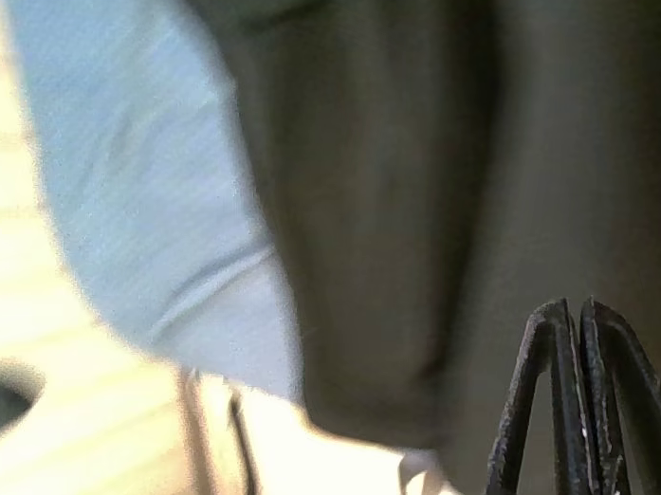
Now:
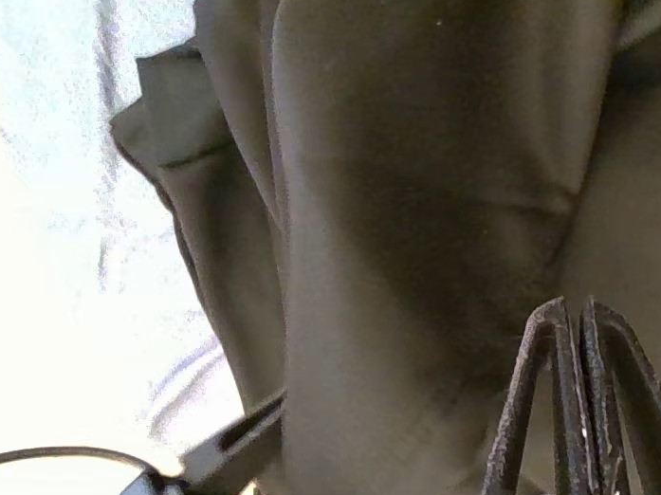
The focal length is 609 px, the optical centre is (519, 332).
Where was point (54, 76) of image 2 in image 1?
out of view
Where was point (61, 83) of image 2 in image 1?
out of view
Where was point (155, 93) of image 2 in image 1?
out of view
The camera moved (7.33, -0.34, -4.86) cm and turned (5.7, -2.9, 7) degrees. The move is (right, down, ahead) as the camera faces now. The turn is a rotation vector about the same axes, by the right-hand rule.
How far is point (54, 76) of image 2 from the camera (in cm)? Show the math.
Same point in image 1: out of view, so can't triangulate
Depth by eye ≈ 44.4 cm
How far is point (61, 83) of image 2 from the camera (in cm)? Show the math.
Same point in image 1: out of view, so can't triangulate
Depth by eye ≈ 44.4 cm
